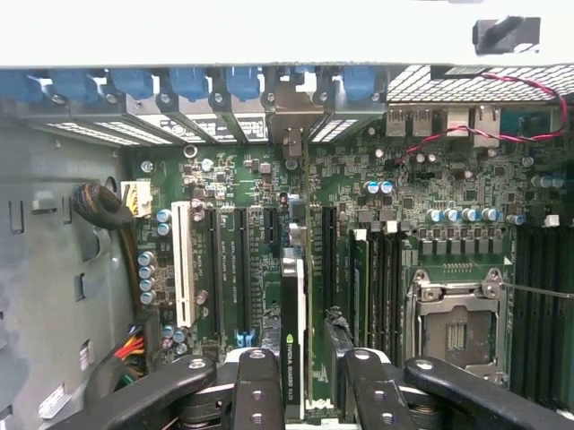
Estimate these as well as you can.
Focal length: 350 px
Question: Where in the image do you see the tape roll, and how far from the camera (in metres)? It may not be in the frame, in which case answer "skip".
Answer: skip

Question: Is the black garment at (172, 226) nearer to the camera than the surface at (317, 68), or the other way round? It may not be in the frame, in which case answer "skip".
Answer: skip

Question: In the actual world, the surface at (526, 34) is how far from the surface at (59, 81)?
Answer: Roughly 0.148 m in a straight line.

Question: What's the depth to the surface at (58, 356)?
Answer: About 0.171 m from the camera.

Question: Point to the motherboard. It may not be in the frame, in which case answer "skip".
Answer: (386, 225)

